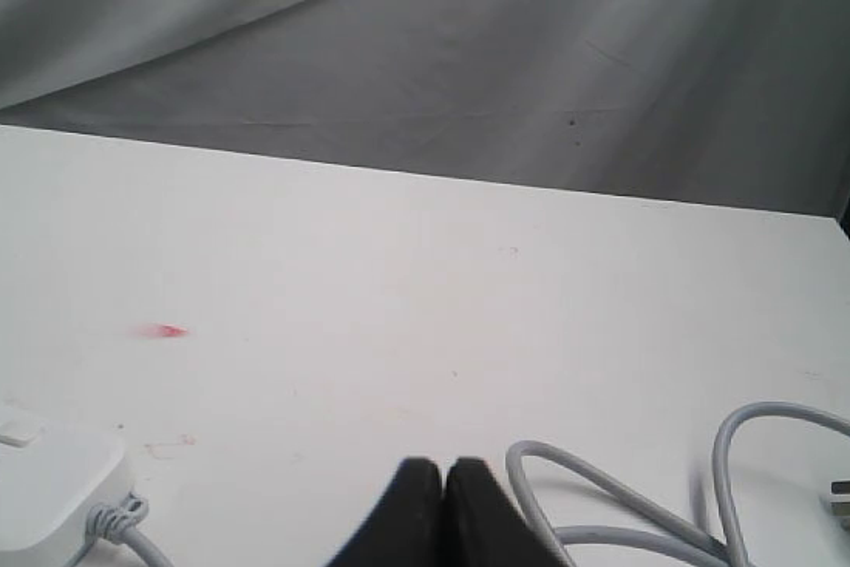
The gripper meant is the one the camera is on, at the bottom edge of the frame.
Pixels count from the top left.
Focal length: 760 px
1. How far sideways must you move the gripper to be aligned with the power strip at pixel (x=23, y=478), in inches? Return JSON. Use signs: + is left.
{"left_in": 6.5}
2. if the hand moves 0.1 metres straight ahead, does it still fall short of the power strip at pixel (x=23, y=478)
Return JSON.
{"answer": true}
